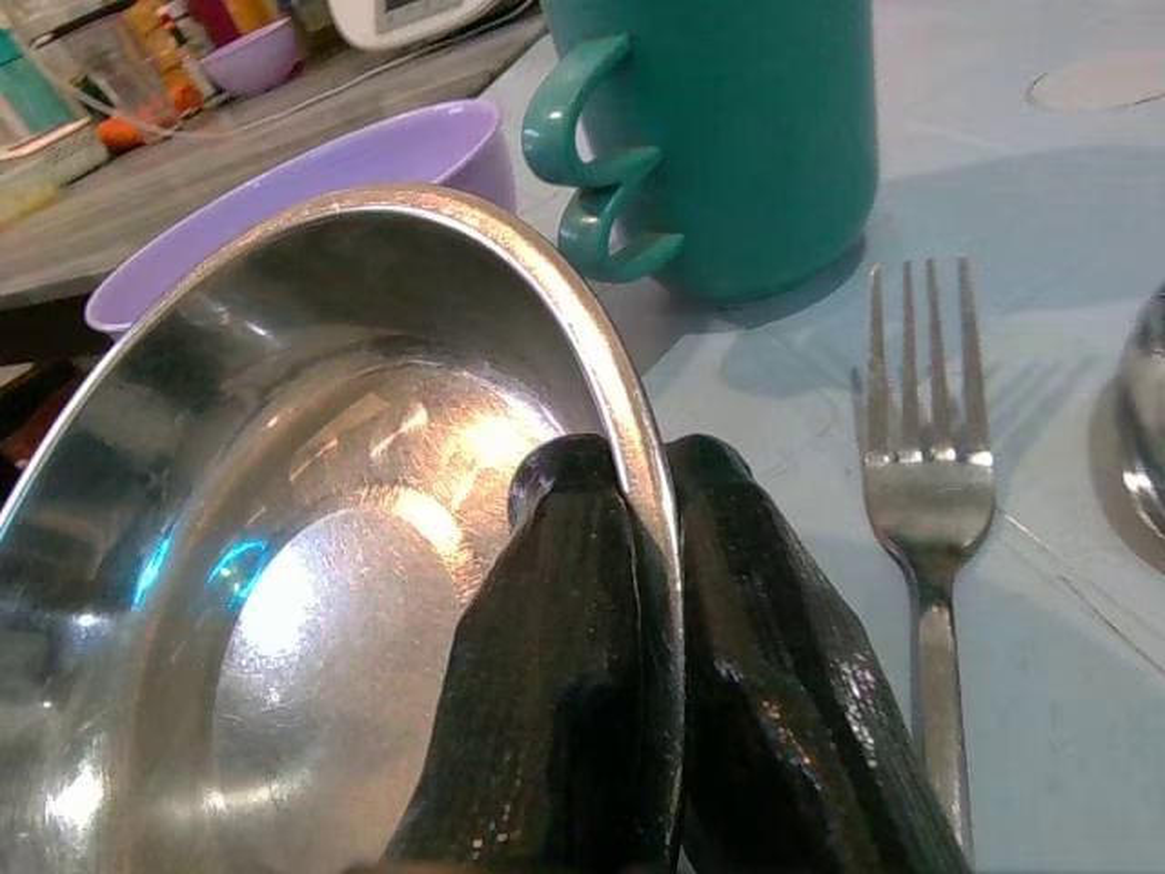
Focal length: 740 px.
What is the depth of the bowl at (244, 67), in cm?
97.6
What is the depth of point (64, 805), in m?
0.146
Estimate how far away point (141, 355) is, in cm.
15.6
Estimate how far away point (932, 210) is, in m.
0.218
